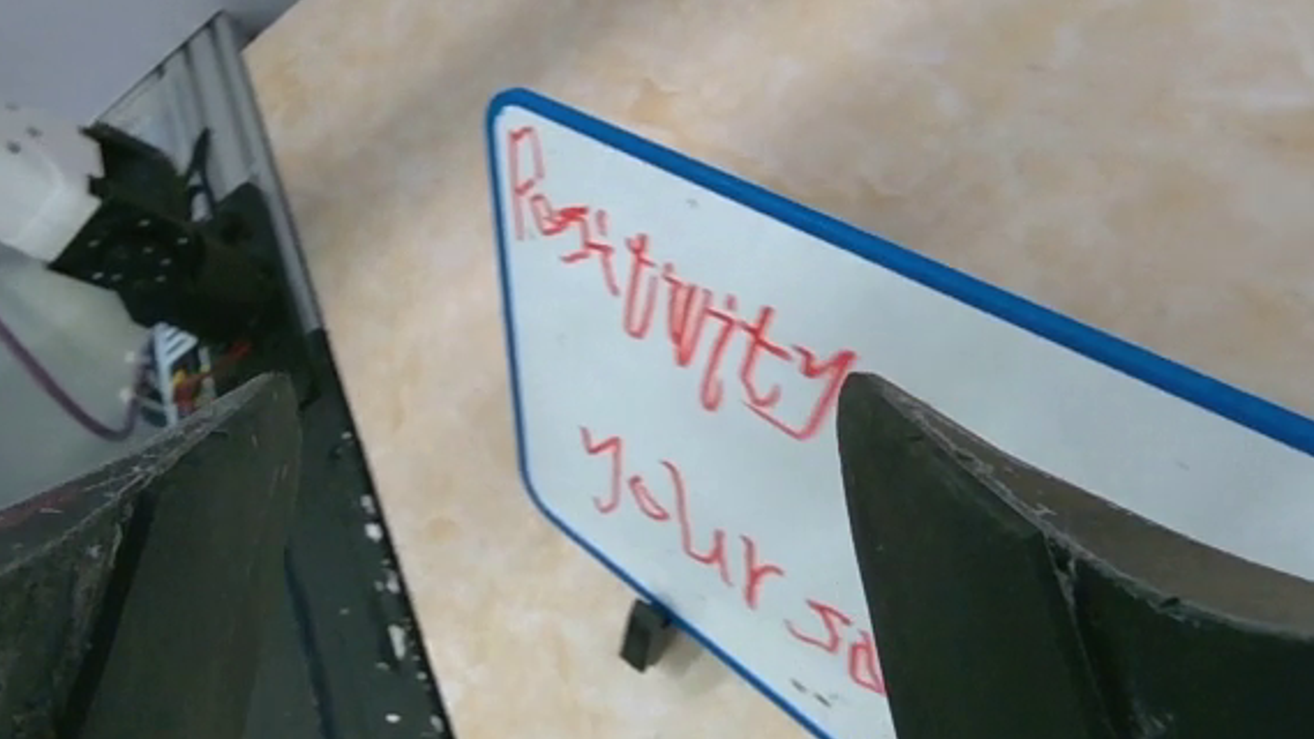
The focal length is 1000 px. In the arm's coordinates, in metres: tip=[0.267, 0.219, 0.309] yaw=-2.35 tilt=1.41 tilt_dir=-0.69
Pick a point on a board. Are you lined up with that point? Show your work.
Board: at (703, 301)
Spot straight below the gripper: (941, 652)
Offset right in the image ≈ -0.031 m
Offset up in the image ≈ 0.089 m
Image right, in the arm's axes = (cos(yaw), sin(yaw)) = (cos(-2.35), sin(-2.35)) = (-0.703, -0.711)
Image up, in the arm's axes = (-sin(yaw), cos(yaw)) = (0.711, -0.703)
Move = offset right · image right + offset up · image up = -0.031 · (-0.703, -0.711) + 0.089 · (0.711, -0.703) = (0.085, -0.041) m
Target = tip + move = (0.267, 0.219) + (0.085, -0.041) = (0.352, 0.178) m
Distance to move = √(0.085² + (-0.041)²) = 0.094 m
Lined up (within 0.02 m)? 0.094 ≥ 0.02, so no
